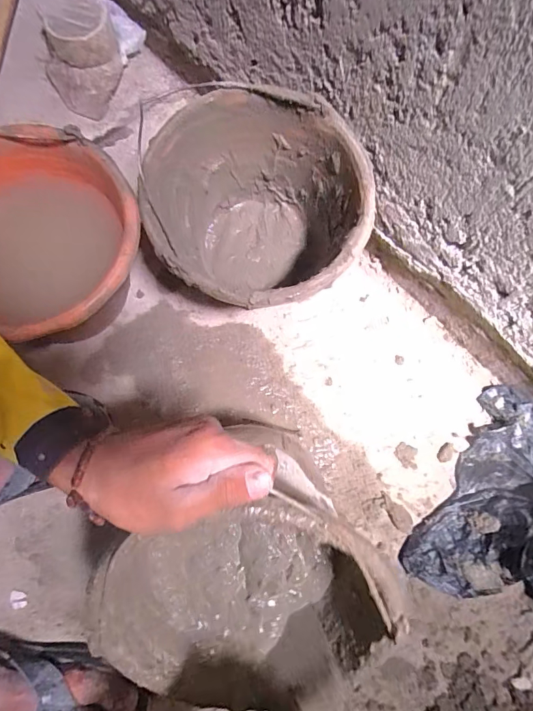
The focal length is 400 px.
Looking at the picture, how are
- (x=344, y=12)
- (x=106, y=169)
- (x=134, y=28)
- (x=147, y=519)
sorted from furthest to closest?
1. (x=134, y=28)
2. (x=106, y=169)
3. (x=344, y=12)
4. (x=147, y=519)

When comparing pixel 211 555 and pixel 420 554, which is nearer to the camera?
pixel 211 555

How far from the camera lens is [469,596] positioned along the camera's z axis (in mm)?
479

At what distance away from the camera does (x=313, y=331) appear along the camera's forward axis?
559 millimetres

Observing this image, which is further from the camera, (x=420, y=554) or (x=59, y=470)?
(x=420, y=554)

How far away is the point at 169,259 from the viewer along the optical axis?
395 mm

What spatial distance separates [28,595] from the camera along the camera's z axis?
44.5cm

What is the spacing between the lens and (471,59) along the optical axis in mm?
324

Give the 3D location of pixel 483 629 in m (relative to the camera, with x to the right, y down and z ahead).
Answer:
(0.245, 0.313, 0.477)

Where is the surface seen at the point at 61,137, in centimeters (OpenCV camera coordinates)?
(-22.7, -23.8, 43.0)

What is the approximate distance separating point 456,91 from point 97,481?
0.410 metres

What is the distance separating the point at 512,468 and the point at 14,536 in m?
0.604

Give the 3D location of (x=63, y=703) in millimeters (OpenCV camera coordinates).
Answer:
(-203, 345, 384)

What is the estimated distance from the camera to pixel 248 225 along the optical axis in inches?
22.76

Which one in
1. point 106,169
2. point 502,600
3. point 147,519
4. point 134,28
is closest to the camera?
point 147,519

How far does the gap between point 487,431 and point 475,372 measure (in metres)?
0.084

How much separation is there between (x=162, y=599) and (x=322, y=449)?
0.247 meters

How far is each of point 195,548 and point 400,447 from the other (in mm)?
287

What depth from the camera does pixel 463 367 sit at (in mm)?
567

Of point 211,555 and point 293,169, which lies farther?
point 293,169

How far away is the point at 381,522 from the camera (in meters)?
0.500

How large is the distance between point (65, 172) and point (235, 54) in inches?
10.90

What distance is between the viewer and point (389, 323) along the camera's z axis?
0.571 m
